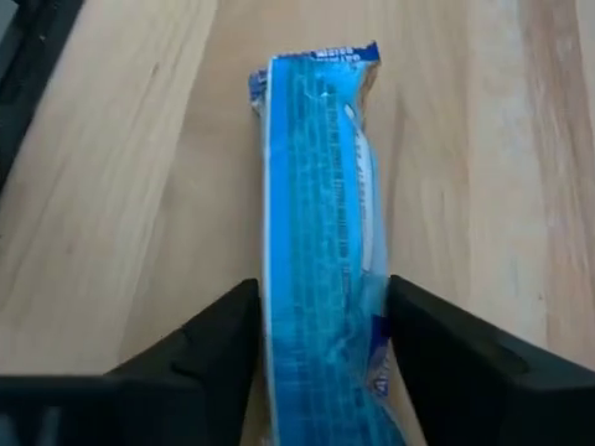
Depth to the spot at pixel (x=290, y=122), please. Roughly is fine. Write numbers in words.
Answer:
ninety-two millimetres
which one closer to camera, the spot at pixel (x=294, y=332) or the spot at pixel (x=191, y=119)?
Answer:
the spot at pixel (x=294, y=332)
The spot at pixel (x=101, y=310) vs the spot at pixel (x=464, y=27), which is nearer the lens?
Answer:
the spot at pixel (x=101, y=310)
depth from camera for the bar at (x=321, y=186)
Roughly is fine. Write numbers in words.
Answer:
eighty-six millimetres
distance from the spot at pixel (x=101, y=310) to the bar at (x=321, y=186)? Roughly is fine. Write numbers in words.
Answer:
sixty-one millimetres
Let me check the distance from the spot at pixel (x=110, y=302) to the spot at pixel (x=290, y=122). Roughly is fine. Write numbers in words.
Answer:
sixty-one millimetres
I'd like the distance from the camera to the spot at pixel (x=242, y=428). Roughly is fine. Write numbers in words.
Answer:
eighty-five millimetres
